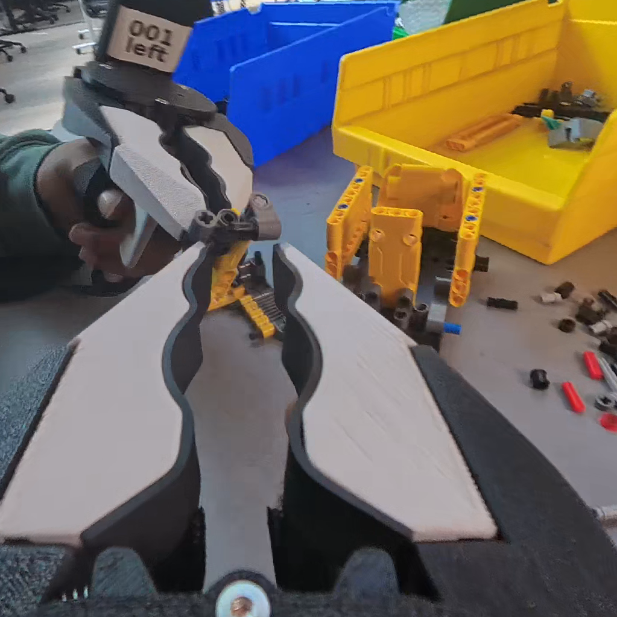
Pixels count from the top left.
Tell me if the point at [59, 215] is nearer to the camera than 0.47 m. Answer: Yes
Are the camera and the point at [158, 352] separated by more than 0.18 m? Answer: No
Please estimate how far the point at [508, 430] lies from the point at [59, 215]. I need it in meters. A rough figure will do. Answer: Roughly 0.31 m
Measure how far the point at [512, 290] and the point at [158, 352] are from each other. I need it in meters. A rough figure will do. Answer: Roughly 0.27 m
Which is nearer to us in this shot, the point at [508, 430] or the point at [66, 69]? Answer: The point at [508, 430]
